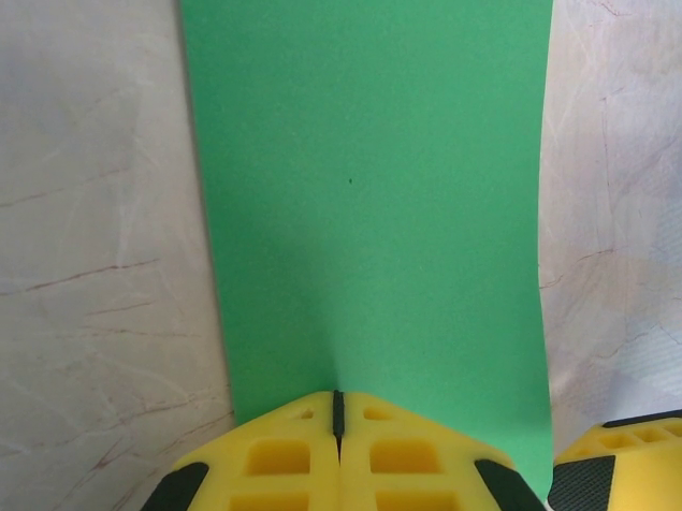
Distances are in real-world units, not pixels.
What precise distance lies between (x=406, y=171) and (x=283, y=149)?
0.029 metres

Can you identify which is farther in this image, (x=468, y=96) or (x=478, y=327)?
(x=478, y=327)

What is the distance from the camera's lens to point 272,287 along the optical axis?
0.254 ft

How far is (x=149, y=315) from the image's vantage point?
67 millimetres

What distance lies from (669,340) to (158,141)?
268 millimetres

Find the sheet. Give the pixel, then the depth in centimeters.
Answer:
(374, 191), 8.6 centimeters

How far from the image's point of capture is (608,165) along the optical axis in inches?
5.66

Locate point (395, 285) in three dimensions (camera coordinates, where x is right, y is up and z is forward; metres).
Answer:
(0.012, -0.007, 0.094)

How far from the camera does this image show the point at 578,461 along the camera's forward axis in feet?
0.479

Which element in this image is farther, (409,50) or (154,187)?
(409,50)

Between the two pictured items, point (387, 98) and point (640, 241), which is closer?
point (387, 98)

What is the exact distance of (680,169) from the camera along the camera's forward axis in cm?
18.1

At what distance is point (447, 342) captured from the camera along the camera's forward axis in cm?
10.9

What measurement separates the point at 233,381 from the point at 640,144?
0.163 metres

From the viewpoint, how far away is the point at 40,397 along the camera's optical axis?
0.197 feet

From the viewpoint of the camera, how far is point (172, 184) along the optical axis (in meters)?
0.065

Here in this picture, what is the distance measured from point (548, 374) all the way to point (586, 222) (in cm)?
5.5

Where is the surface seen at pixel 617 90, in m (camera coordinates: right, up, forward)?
(0.089, 0.053, 0.136)
